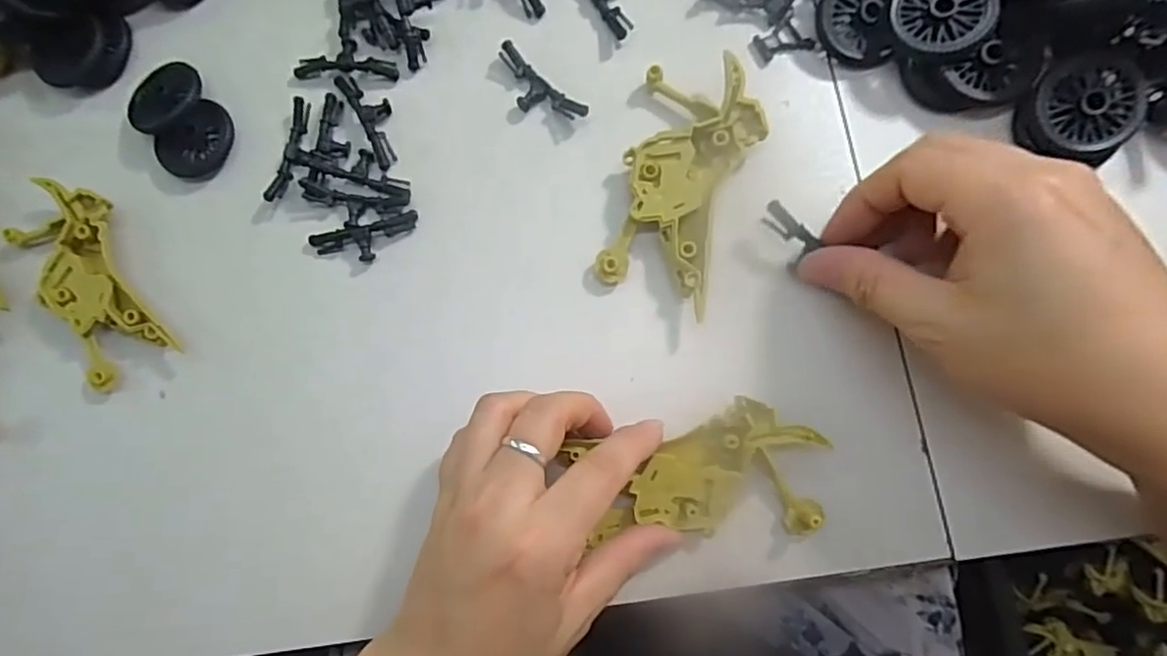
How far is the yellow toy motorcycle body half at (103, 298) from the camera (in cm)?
28.1
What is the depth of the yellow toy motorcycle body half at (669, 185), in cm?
25.6
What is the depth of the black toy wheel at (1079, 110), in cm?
23.8
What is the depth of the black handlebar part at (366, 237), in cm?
27.4
